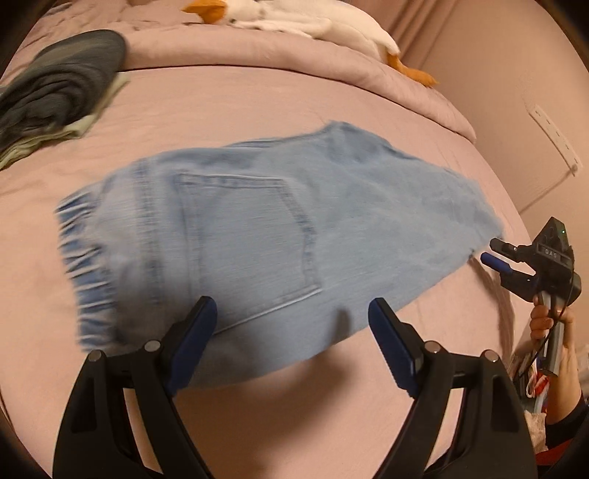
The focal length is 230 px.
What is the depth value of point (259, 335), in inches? 4.9 inches
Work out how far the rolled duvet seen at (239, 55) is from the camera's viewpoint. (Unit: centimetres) 31.1 centimetres
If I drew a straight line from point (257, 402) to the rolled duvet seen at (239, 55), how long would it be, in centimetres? 49.7 centimetres
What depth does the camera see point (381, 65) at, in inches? 18.6 inches
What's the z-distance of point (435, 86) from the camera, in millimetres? 1041 millimetres
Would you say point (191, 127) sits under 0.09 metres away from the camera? no
